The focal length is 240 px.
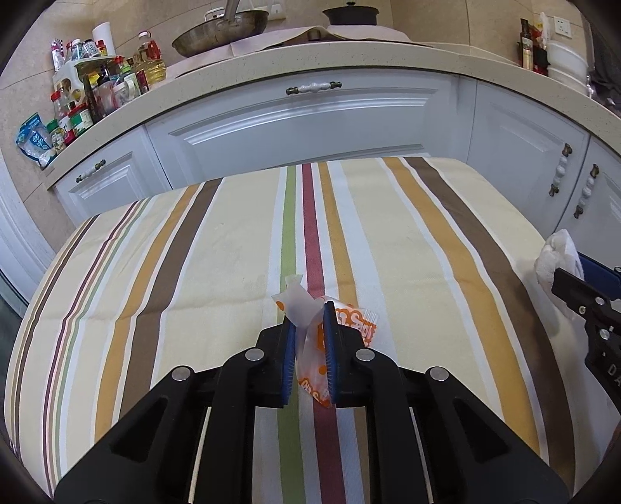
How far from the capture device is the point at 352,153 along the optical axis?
1.820ft

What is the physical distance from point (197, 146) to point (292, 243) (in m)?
0.428

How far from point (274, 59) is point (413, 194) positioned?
0.385m

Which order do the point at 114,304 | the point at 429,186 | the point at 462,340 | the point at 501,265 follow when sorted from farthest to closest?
the point at 429,186
the point at 114,304
the point at 501,265
the point at 462,340

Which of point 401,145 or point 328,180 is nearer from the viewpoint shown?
point 328,180

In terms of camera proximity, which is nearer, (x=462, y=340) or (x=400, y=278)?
(x=462, y=340)

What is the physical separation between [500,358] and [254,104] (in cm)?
55.3

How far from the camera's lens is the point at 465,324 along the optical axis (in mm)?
127

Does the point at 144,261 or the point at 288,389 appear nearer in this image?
the point at 288,389

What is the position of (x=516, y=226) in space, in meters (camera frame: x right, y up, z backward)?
(0.209, 0.024, -0.178)

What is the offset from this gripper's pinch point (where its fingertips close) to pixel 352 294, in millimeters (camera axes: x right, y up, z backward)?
(28, 5, -28)

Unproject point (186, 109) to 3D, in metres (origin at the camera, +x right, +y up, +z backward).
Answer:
(-0.269, 0.303, -0.396)

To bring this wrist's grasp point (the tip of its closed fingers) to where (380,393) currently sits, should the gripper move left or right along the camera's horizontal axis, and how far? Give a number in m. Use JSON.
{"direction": "right", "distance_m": 0.020}

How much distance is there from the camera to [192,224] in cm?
24.7

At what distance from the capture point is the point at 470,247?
17.0cm

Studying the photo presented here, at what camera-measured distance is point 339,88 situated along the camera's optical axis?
438 mm

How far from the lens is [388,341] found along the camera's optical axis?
0.427 feet

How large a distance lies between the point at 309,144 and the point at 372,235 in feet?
1.325

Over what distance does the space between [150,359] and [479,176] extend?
40.4 centimetres

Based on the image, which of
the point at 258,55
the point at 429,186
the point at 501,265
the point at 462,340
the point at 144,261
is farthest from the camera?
the point at 258,55

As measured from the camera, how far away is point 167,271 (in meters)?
0.198

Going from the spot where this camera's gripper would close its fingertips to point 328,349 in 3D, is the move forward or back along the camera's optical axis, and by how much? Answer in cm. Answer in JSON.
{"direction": "back", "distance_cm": 4.7}

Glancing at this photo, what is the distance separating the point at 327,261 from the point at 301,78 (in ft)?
1.415

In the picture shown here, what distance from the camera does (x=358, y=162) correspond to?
29.6 cm

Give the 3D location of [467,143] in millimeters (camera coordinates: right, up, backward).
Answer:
(438, 304, -522)

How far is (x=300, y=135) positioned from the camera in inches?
19.63

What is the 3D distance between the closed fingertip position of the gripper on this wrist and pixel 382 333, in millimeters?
46
